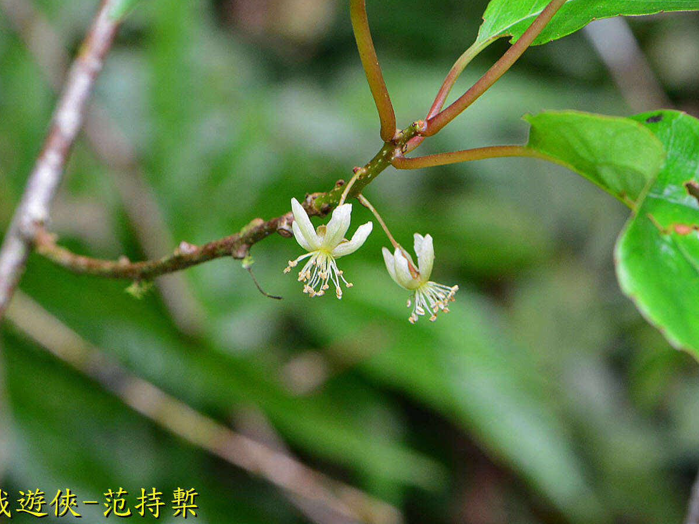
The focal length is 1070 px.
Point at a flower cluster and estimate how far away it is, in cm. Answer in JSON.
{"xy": [339, 246], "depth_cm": 15.7}
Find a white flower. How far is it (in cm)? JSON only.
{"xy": [325, 248], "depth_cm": 15.6}
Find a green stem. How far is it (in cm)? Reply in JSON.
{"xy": [367, 40], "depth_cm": 14.4}
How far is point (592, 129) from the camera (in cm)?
13.6
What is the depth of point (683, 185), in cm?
14.2
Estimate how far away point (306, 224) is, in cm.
14.9
